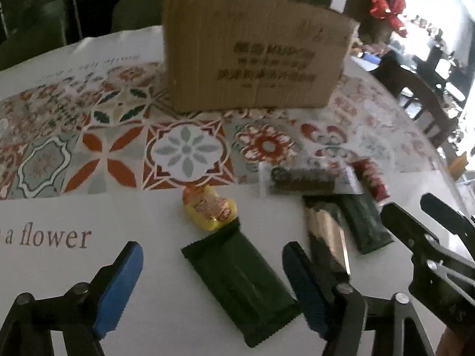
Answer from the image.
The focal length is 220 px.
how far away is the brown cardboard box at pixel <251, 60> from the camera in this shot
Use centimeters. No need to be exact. Its depth is about 21 cm.
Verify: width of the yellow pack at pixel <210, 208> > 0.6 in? Yes
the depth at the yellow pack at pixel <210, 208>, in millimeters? Around 172 mm.
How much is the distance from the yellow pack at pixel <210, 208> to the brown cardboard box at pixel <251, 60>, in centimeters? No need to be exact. Around 17 cm.
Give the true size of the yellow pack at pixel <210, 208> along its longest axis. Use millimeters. My estimate is 47 mm.
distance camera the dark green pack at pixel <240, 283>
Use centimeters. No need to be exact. The camera is 15 cm from the dark green pack at pixel <240, 283>.
